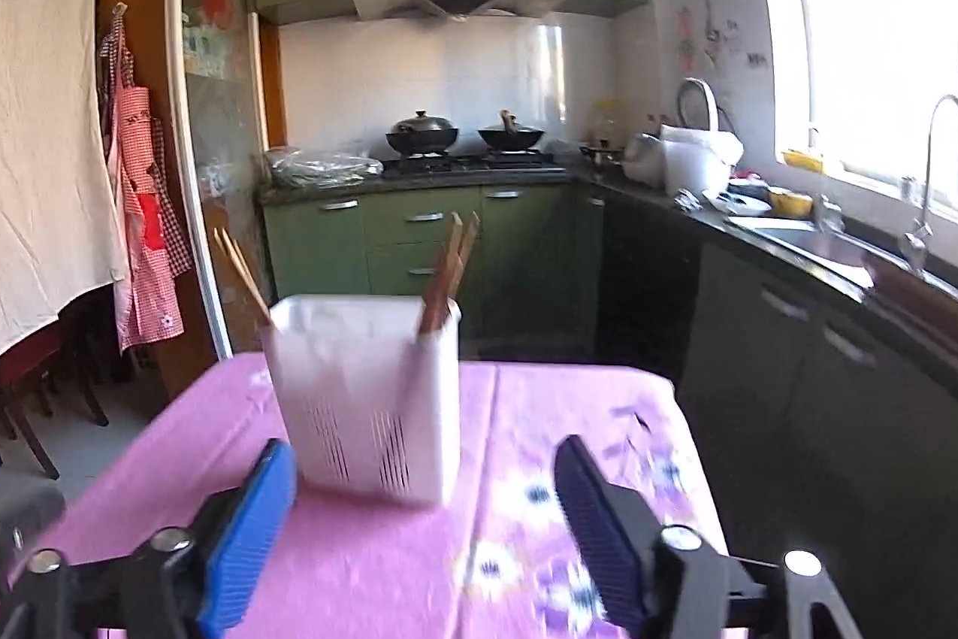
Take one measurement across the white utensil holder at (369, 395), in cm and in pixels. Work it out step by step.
Real span ≈ 16.6 cm
Edge pixels: (360, 495), (362, 296)
Span in the image = √((362 - 360)² + (495 - 296)²) = 199 px
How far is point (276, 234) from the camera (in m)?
1.815
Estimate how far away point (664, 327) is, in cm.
118.8
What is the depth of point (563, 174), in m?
1.762
